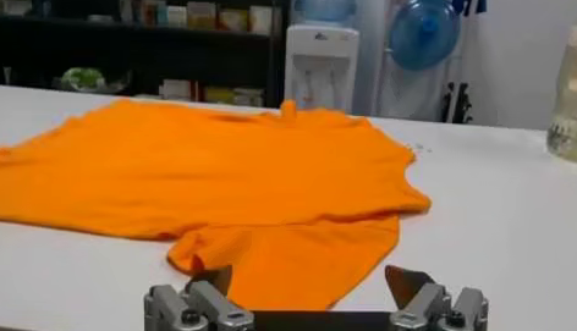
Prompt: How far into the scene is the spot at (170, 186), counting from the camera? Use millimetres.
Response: Estimated at 463 millimetres.

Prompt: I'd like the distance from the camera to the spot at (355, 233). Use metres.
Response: It's roughly 0.381 metres from the lens.

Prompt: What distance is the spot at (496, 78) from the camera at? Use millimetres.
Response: I'd estimate 1940 millimetres.

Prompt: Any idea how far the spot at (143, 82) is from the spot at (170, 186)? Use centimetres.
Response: It comes to 190.7 centimetres.

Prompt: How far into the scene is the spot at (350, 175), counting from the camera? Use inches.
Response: Depth: 20.2 inches.

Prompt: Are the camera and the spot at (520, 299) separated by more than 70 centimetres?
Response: No.

